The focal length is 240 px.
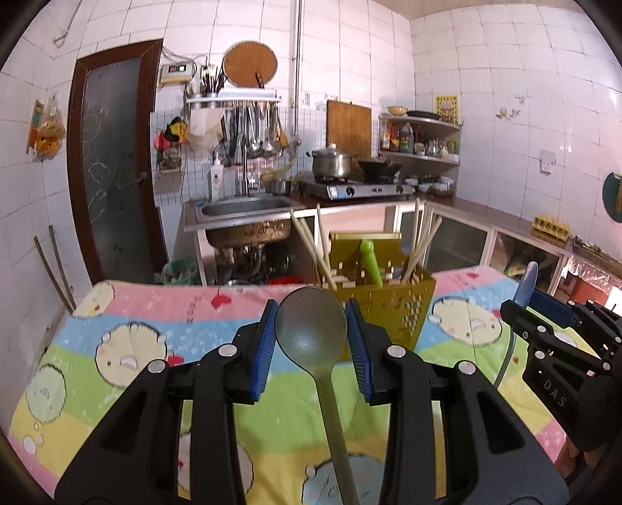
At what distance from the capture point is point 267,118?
1.38 m

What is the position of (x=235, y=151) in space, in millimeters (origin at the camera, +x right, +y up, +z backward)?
(-459, 579, -1328)

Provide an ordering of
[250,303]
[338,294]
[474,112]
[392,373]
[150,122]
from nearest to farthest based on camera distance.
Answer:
[392,373]
[338,294]
[250,303]
[150,122]
[474,112]

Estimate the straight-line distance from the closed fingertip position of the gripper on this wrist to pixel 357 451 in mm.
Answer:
195

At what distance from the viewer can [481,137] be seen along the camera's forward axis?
148.9 cm

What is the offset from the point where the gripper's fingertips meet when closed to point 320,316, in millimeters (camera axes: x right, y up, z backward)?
(5, -1, 11)

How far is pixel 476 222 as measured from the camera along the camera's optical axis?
1243mm

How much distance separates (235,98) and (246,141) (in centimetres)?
29.4

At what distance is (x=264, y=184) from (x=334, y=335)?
1.51m

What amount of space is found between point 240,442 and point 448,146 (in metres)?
2.29

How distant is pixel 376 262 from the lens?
1.042ft

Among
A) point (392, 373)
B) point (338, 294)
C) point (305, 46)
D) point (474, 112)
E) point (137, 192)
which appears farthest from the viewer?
point (474, 112)

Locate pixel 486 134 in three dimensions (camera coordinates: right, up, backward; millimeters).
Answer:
(1459, 932, -1434)

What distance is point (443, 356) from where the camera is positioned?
30.0 centimetres

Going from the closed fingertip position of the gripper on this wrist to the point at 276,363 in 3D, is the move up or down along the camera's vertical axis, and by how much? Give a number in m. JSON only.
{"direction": "down", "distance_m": 0.126}

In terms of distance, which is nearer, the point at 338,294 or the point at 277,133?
the point at 338,294

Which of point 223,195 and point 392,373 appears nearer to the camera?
point 392,373

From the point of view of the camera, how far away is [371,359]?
0.07m

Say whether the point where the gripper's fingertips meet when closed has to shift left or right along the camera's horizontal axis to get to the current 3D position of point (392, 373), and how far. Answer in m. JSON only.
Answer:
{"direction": "right", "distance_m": 0.028}

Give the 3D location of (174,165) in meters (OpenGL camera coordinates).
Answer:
(-0.734, 0.441, -1.091)

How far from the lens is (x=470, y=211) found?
1338 millimetres

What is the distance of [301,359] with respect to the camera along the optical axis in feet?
0.36

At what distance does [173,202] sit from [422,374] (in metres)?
1.57

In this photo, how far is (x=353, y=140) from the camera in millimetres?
1759

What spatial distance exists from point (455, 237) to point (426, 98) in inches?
58.30

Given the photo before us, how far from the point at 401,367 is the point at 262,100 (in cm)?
162.6
